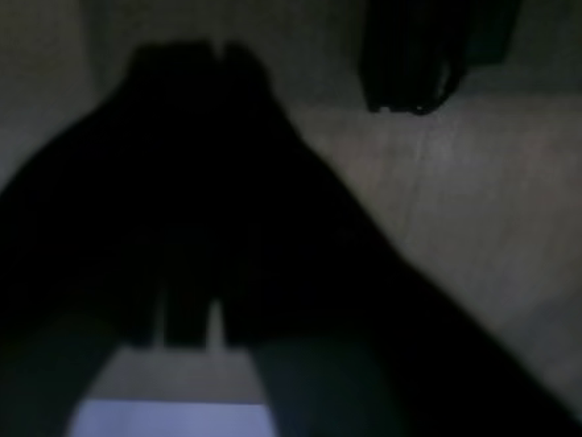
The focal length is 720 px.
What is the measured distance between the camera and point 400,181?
3.052 feet

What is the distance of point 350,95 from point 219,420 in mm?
737

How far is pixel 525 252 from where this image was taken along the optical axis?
3.395 feet

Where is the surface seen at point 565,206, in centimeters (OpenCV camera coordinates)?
(33.9, -2.0, 97.2)

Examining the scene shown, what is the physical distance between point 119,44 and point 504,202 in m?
0.52

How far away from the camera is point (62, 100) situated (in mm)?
810

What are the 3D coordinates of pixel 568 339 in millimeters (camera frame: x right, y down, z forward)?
(408, 177, 1187)

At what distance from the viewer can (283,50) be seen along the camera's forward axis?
0.78 meters

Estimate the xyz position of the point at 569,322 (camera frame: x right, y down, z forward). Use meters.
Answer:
(0.399, 0.147, 1.154)

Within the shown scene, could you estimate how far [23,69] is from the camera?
77.5 cm

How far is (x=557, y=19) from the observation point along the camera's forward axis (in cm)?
76.5

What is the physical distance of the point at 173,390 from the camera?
4.415ft

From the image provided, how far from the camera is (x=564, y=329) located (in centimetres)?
116.5

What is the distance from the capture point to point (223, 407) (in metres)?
1.35

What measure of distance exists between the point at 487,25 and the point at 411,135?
20.2 centimetres
